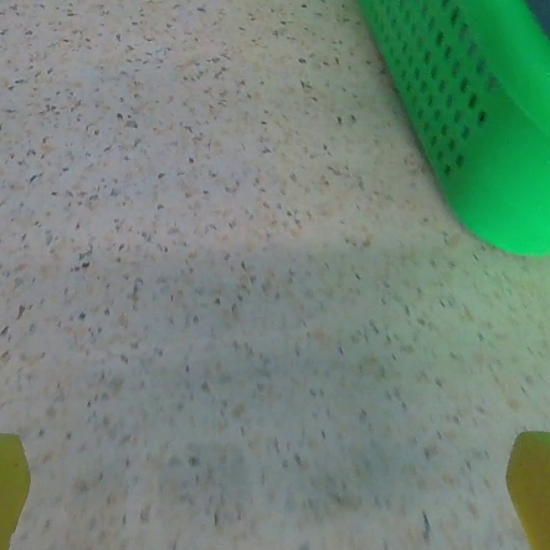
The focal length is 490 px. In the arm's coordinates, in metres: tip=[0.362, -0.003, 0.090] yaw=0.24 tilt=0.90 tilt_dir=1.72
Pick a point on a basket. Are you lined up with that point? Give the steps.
Basket: pixel (543, 166)
Spot straight below the gripper: (240, 478)
Gap right in the picture ≈ 0.088 m
Gap up in the picture ≈ 0.087 m
Picture right, in the arm's axes = (cos(yaw), sin(yaw)) = (cos(0.24), sin(0.24)) = (0.971, 0.238)
Picture up, in the arm's axes = (-sin(yaw), cos(yaw)) = (-0.238, 0.971)
Move = gap right × picture right + gap up × picture up = 0.088 × (0.971, 0.238) + 0.087 × (-0.238, 0.971) = (0.065, 0.105) m
Goal = tip + move = (0.362, -0.003) + (0.065, 0.105) = (0.427, 0.102) m
Distance to move = √(0.065² + 0.105²) = 0.123 m
Lined up (within 0.02 m)? 0.123 ≥ 0.02, so no
